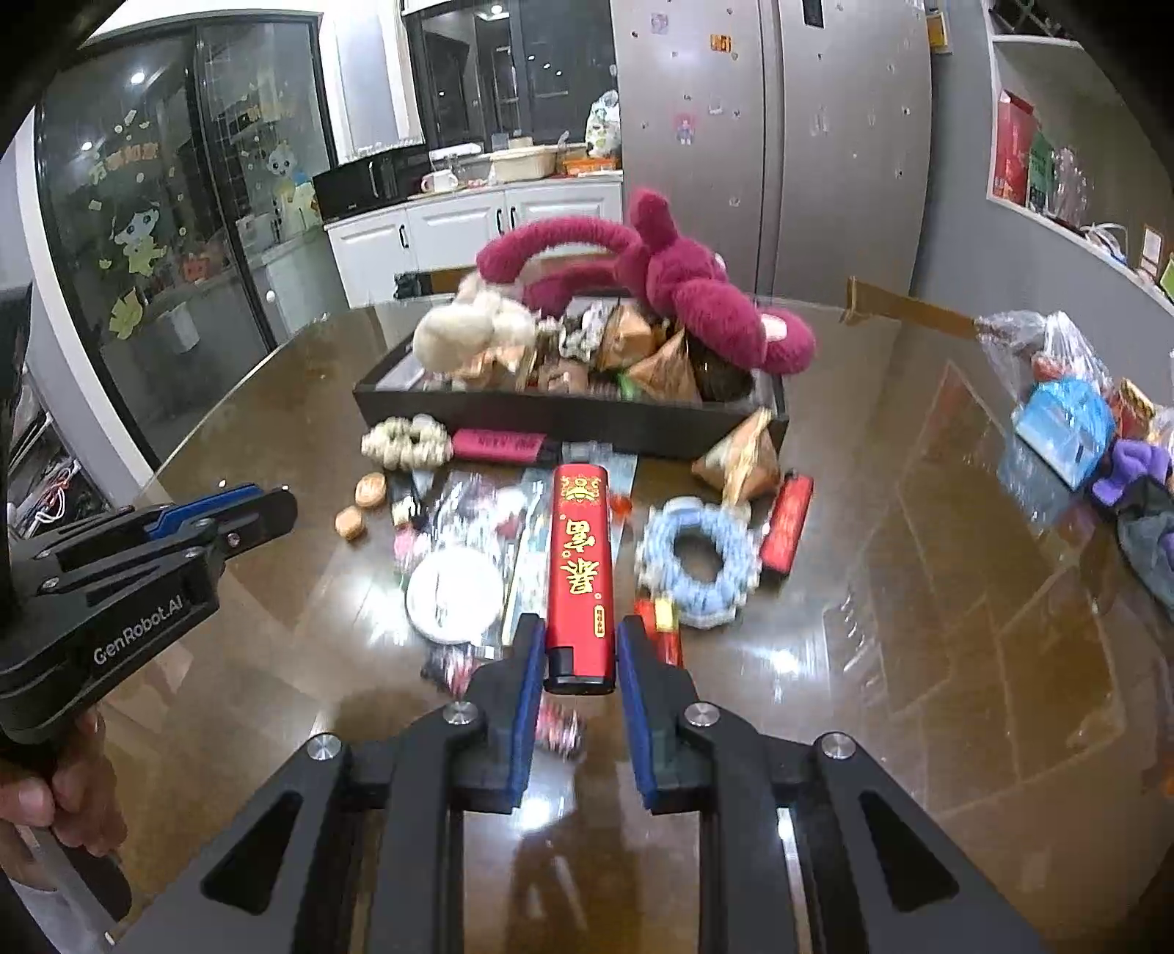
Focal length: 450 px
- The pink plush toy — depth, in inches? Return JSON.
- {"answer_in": 11.1}
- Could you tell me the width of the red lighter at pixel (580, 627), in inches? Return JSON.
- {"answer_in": 0.7}
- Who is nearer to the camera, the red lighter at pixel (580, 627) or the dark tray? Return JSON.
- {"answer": "red lighter"}
